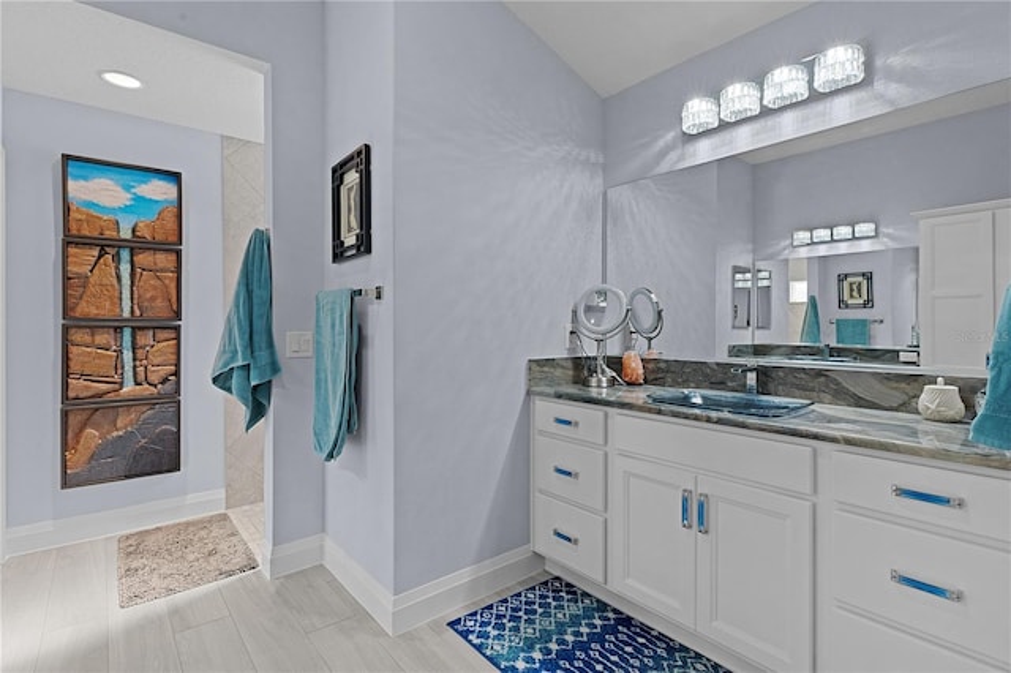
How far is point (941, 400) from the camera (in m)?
1.619
